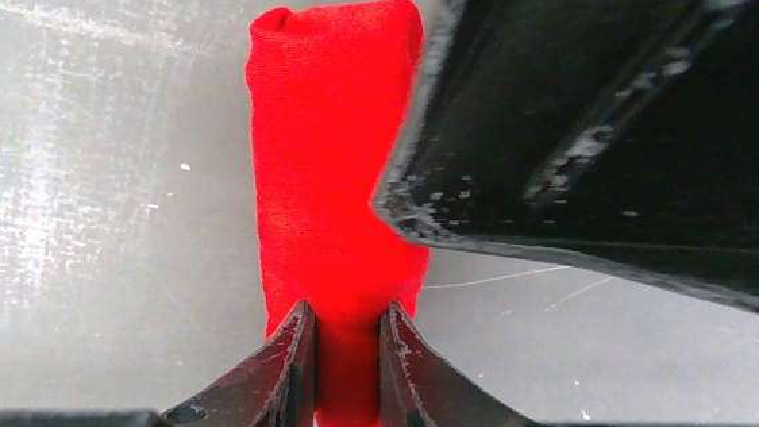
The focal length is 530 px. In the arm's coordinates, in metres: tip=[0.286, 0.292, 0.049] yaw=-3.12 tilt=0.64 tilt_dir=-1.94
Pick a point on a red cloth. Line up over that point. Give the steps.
Red cloth: pixel (328, 68)
Going straight down, the gripper lands at: (350, 312)
Gap right in the picture ≈ -0.009 m
Gap up in the picture ≈ 0.065 m
Picture right, in the arm's axes = (cos(yaw), sin(yaw)) = (cos(-3.12), sin(-3.12)) = (-1.000, -0.022)
Picture up, in the arm's axes = (-sin(yaw), cos(yaw)) = (0.022, -1.000)
Move = gap right · picture right + gap up · picture up = -0.009 · (-1.000, -0.022) + 0.065 · (0.022, -1.000) = (0.010, -0.065) m
Goal = tip + move = (0.286, 0.292) + (0.010, -0.065) = (0.296, 0.227) m
Distance to move = √(0.010² + (-0.065)²) = 0.066 m
Lined up already (within 0.02 m)? 0.066 ≥ 0.02, so no
